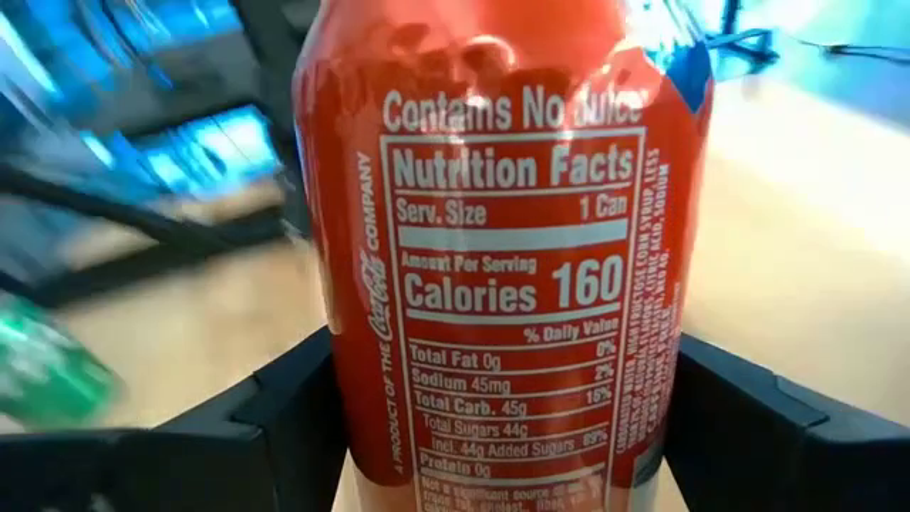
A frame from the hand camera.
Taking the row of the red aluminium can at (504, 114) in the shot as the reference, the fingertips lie below it.
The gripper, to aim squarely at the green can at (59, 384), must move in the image down.
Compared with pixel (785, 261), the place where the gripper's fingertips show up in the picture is lower.
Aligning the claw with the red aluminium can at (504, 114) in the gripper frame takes 0.006m left and 0.052m up.
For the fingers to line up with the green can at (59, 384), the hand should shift 0.323m left.
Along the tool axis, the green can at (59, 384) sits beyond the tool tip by 0.197m.
